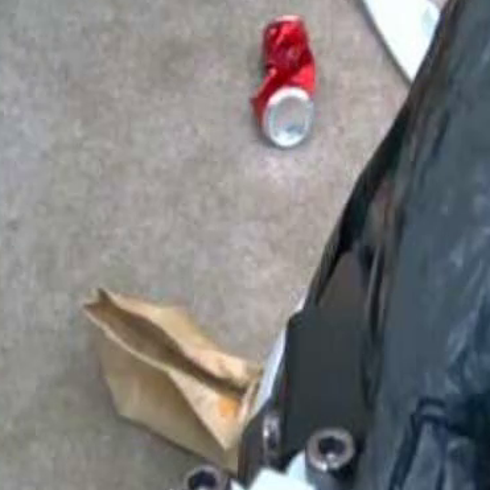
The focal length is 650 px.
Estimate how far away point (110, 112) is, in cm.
67.7
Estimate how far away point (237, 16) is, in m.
0.772
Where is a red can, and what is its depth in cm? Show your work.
Position in the image: (283, 78)
Edge pixels: (261, 79), (316, 85)
Size in pixels = sqrt((316 - 261)^2 + (85 - 79)^2) = 55 px
Actual size: about 6.0 cm
Depth = focal length * actual size / size in pixels = 650 * 6.0 / 55 = 70.9 cm
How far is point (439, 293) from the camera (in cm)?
7.9
